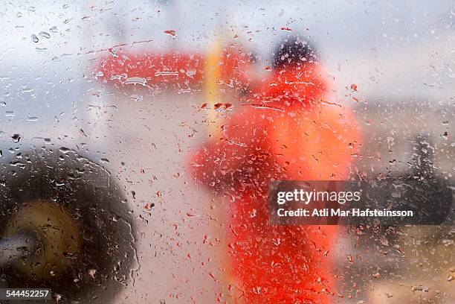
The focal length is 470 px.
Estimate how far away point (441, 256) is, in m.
2.303
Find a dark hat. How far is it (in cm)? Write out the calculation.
Location: (294, 53)
Opposite edges: (273, 57), (314, 49)
Size in the image = sqrt((314 - 273)^2 + (57 - 49)^2) = 42 px
Actual size ≈ 21.0 cm
Distance from the camera = focal length * actual size / size in the image = 470 * 21.0 / 42 = 235.0 cm
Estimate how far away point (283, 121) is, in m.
2.360
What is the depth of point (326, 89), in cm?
235.7
